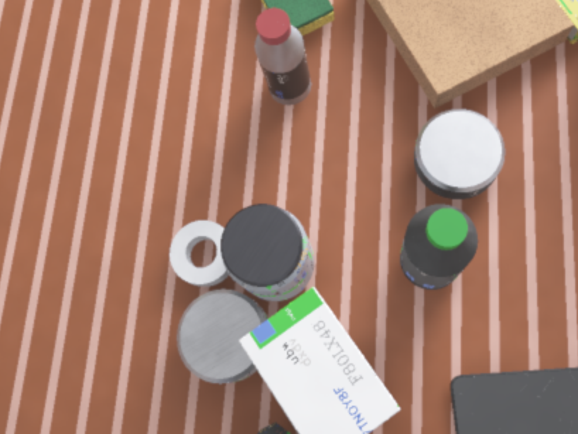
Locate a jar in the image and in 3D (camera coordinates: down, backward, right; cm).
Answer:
(267, 252), at (2.9, -55.4, -1.7)

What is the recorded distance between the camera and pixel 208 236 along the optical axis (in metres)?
0.650

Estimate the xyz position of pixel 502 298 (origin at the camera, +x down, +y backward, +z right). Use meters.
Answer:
(0.077, -0.622, 0.203)

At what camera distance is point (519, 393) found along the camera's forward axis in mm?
593

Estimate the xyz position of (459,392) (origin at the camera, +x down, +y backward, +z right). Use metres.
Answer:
(0.158, -0.600, 0.155)

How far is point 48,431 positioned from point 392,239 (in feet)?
1.244

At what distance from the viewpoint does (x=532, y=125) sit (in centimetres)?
65.6

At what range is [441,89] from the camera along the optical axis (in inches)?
25.17

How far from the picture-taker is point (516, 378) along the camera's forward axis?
597mm

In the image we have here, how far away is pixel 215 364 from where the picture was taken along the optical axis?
60.5 centimetres

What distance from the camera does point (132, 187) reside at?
69.3 centimetres

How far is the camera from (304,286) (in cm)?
63.4

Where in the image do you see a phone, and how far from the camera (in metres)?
(546,414), 0.587 metres
